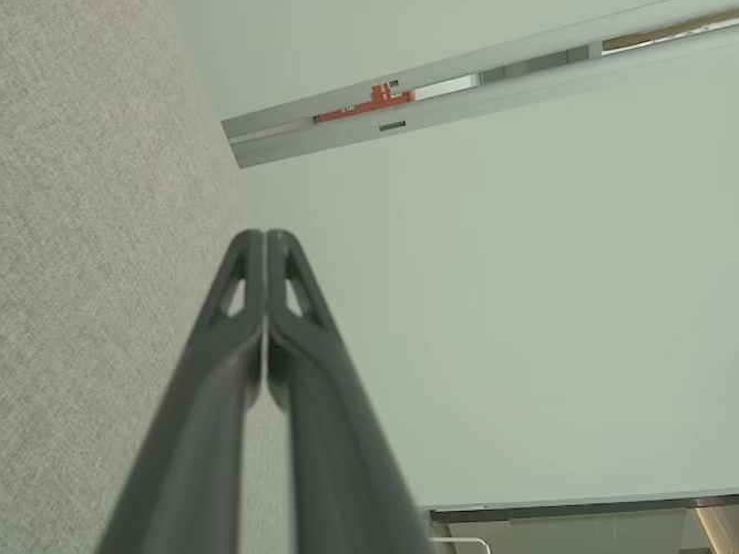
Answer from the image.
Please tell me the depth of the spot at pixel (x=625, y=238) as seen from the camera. 87.2 cm
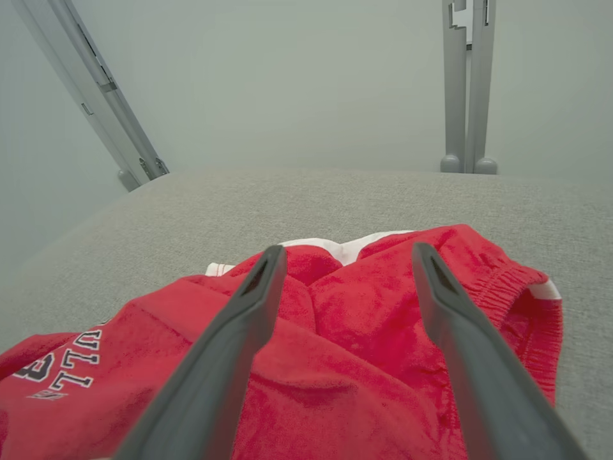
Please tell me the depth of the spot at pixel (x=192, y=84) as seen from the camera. 88.2 cm
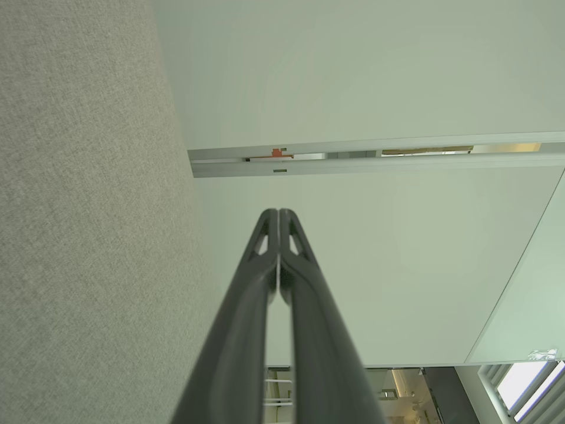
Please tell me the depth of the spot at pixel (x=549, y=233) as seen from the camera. 88.1 cm
